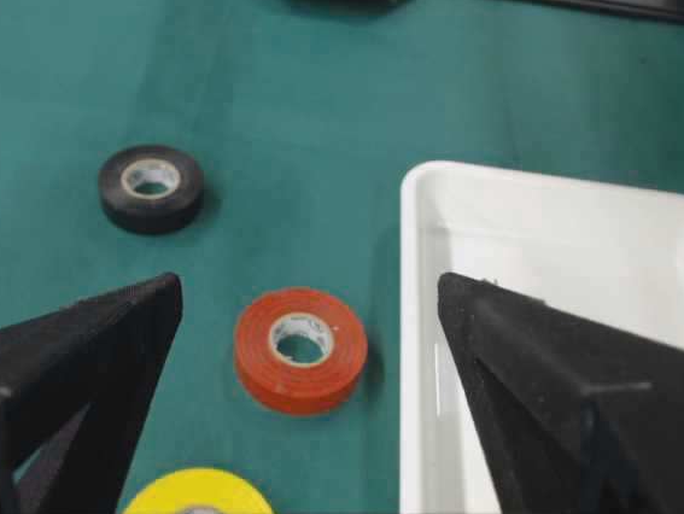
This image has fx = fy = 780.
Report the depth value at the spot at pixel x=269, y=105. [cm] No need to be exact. Looks like 58 cm.
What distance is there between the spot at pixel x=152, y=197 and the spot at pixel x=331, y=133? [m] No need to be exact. My estimate is 0.15 m.
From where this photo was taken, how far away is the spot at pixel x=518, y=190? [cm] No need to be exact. It's roughly 51 cm from the lens.
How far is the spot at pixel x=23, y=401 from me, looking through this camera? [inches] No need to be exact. Looks like 3 in.
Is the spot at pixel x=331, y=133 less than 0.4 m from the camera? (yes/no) No.
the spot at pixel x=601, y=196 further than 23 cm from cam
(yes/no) Yes.
